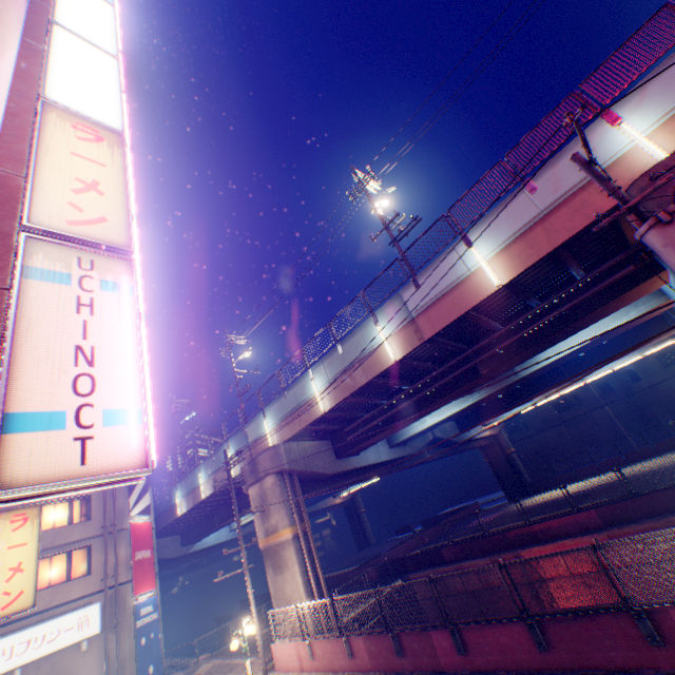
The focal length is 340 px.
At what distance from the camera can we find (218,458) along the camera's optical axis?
24.5m

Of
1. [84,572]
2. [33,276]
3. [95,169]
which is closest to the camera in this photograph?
[33,276]

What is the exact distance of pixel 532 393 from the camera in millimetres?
28422

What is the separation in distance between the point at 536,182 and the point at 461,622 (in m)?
13.3

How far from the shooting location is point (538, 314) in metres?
13.8

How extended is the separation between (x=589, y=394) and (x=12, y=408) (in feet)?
174

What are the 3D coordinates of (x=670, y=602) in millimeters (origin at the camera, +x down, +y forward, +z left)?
(5038, 6410, -6320)

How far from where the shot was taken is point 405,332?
14.1 meters

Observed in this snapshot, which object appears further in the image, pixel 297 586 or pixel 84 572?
pixel 84 572

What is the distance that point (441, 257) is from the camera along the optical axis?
1326 centimetres

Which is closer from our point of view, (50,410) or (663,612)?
(50,410)

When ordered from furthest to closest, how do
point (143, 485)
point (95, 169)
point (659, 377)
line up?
point (659, 377) > point (143, 485) > point (95, 169)

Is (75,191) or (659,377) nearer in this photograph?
(75,191)

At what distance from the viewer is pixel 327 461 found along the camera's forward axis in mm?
20391

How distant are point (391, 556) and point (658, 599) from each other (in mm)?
26019

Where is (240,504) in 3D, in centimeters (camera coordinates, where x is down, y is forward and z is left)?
(1396, 2819, 806)

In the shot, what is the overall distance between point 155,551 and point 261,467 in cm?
1318

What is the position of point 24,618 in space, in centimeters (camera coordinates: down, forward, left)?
(1465, 1759, 1630)

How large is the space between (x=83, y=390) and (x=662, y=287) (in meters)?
19.8

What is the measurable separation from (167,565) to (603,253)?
44.4 meters

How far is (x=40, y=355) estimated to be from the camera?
12.6 ft

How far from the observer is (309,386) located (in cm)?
1812

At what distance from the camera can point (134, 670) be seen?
19.2m
